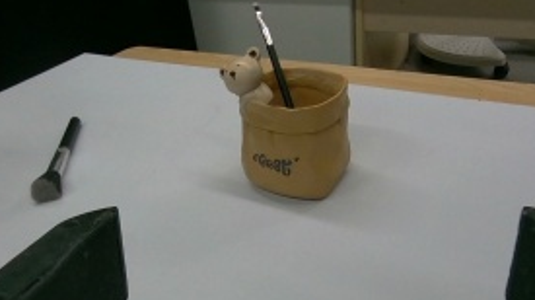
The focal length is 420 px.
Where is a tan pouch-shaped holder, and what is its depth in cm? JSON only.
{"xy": [296, 141], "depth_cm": 28.5}
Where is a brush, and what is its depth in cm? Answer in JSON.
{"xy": [47, 186], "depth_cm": 35.6}
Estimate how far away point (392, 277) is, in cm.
25.0
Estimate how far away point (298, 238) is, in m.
0.286
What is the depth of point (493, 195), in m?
0.296
